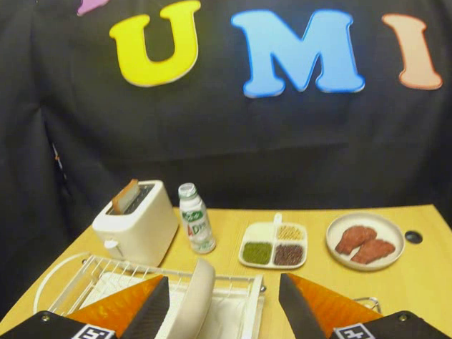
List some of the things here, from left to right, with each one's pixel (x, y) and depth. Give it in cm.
- bread slice: [120, 202]; 48.1 cm
- yellow letter: [135, 66]; 58.1 cm
- white toaster: [142, 234]; 46.0 cm
- white plastic bottle: [193, 212]; 48.6 cm
- white divided plate: [257, 232]; 58.5 cm
- blue letter: [326, 36]; 46.5 cm
- brown meat piece: [354, 237]; 49.8 cm
- brown meat piece: [373, 249]; 44.2 cm
- white divided plate: [387, 230]; 49.6 cm

